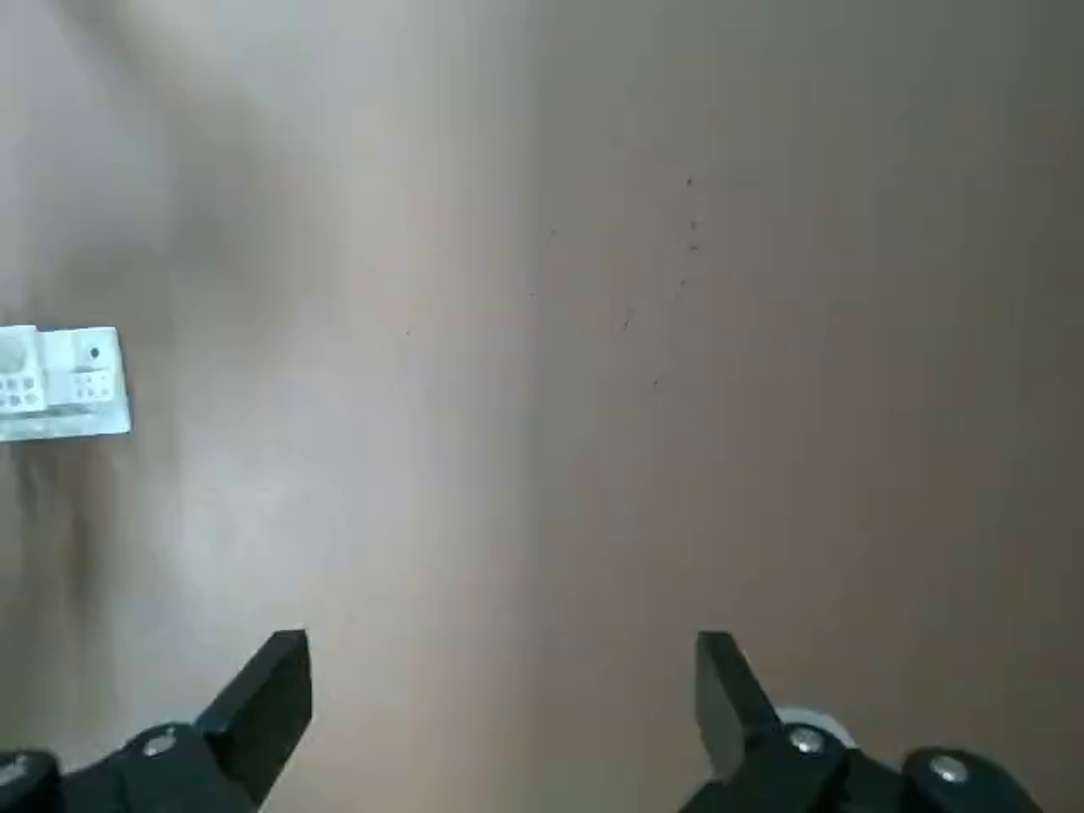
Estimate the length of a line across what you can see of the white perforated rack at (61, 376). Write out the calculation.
Physical span ~ 10.0 cm
Edges: (65, 331), (65, 436)
Span in pixels = 436 - 331 = 105 px
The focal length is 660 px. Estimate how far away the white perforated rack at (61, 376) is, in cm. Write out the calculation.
Distance = focal length * physical span / span in pixels = 660 * 10.0 / 105 = 62.9 cm
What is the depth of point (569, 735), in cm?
62.6
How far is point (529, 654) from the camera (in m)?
0.620
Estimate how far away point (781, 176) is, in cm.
55.7
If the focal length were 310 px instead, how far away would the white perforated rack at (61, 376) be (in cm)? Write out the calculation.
Distance = focal length * physical span / span in pixels = 310 * 10.0 / 105 = 29.5 cm
